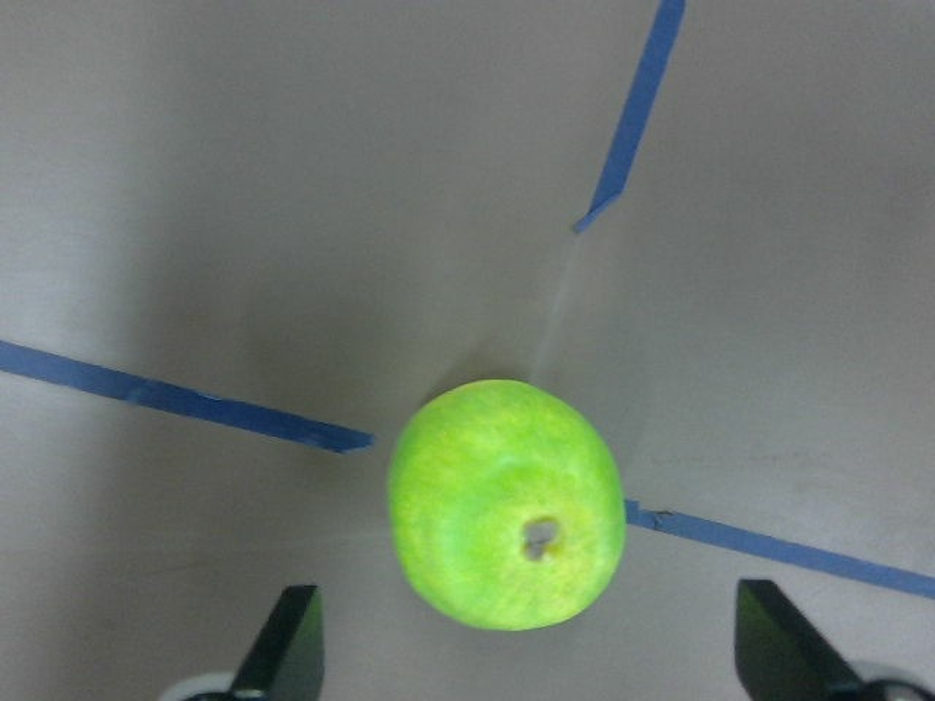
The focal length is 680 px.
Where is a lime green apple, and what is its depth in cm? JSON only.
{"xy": [507, 519], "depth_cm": 20.1}
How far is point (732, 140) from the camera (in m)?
0.251
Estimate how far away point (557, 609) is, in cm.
21.0
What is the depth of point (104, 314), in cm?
22.9
